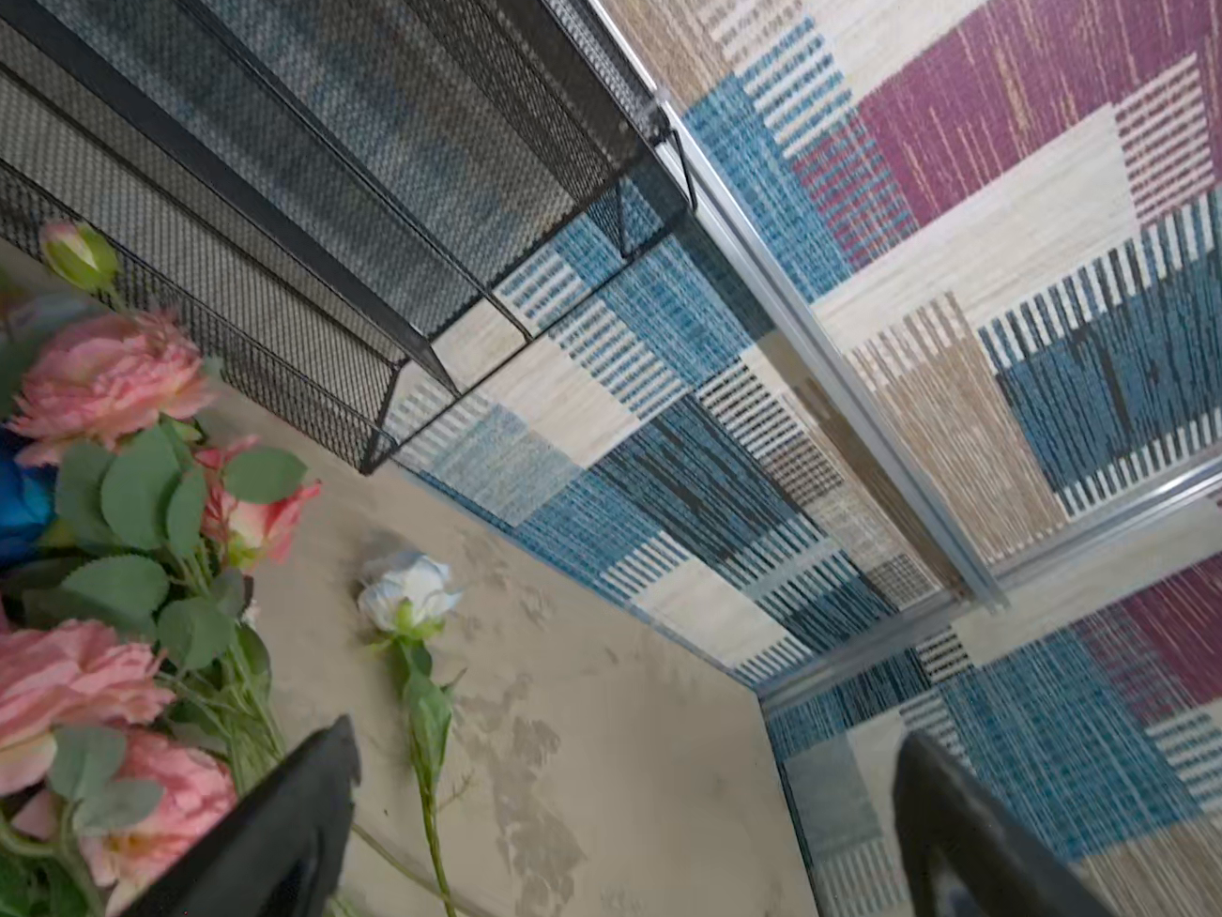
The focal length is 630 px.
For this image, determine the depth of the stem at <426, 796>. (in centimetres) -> 42.7
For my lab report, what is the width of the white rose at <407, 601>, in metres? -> 0.067
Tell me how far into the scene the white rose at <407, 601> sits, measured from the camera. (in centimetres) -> 47.1
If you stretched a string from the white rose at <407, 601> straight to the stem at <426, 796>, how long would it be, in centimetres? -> 12.3
